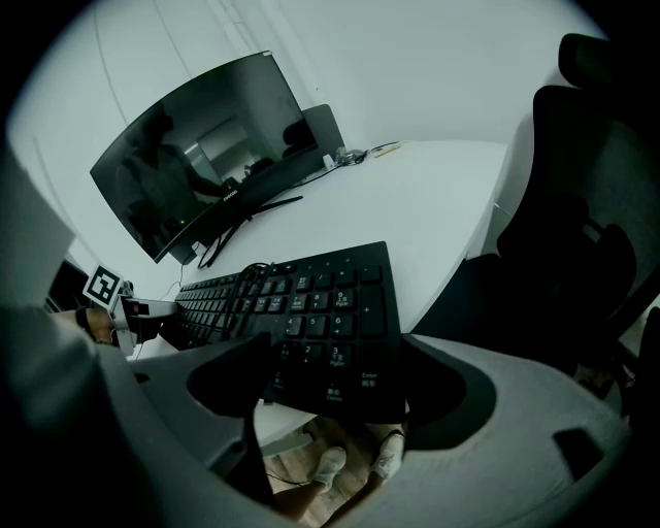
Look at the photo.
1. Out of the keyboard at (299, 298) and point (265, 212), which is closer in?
The keyboard at (299, 298).
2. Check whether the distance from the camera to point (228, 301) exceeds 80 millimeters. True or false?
True.
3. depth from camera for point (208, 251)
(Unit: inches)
18.3 inches.
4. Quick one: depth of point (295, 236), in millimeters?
274 millimeters.
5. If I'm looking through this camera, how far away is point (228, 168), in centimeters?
34.2 centimeters.
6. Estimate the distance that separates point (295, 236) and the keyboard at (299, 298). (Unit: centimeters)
17.3 centimeters.
